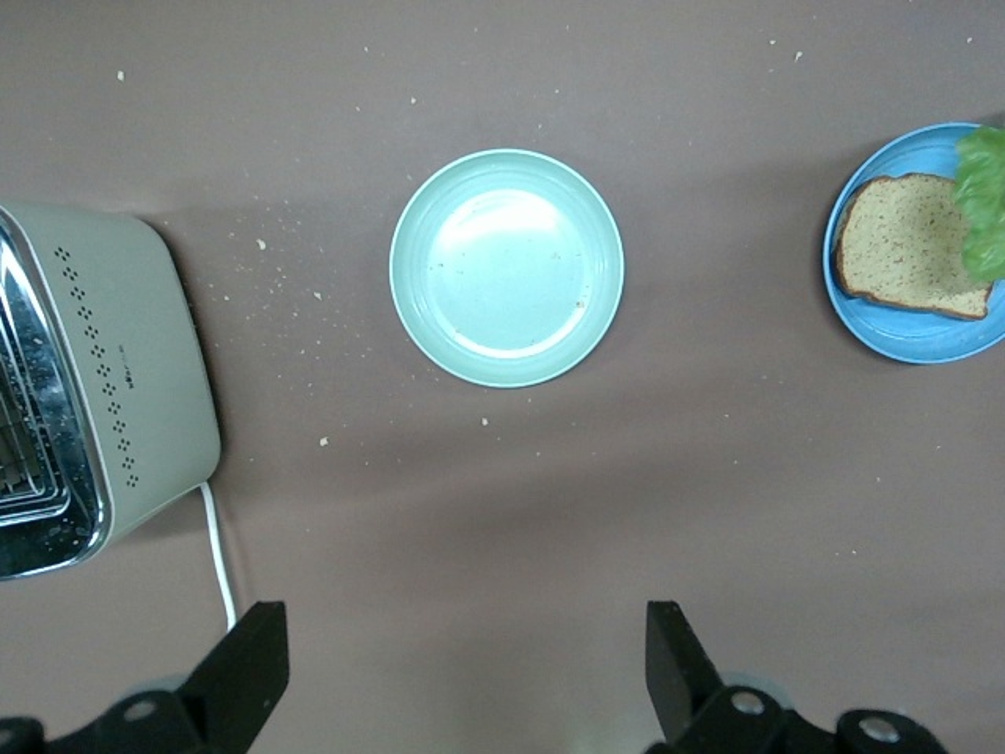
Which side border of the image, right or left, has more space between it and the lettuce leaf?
left
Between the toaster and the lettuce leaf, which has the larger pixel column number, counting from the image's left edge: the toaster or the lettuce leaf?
the lettuce leaf
